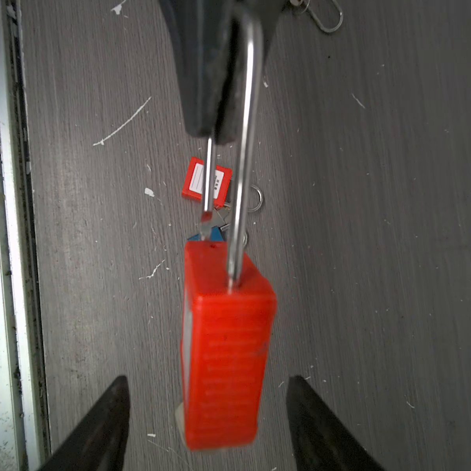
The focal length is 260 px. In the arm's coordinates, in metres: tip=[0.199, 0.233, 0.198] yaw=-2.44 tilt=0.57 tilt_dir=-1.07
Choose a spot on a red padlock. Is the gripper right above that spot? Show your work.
Red padlock: at (226, 346)
Spot straight below the gripper: (208, 388)
Gap right in the image: about 0.000 m
Gap up in the image: about 0.023 m
Image right, in the arm's axes = (cos(yaw), sin(yaw)) = (cos(-2.44), sin(-2.44)) = (-0.764, -0.645)
Image up, in the arm's axes = (-sin(yaw), cos(yaw)) = (0.645, -0.764)
Move = gap right * image right + gap up * image up = 0.000 * (-0.764, -0.645) + 0.023 * (0.645, -0.764) = (0.015, -0.018) m
Target = tip + move = (0.199, 0.233) + (0.015, -0.018) = (0.214, 0.215) m
Length of the move = sqrt(0.015^2 + (-0.018)^2) = 0.023 m
Lined up (within 0.02 m)? 0.023 >= 0.02, so no
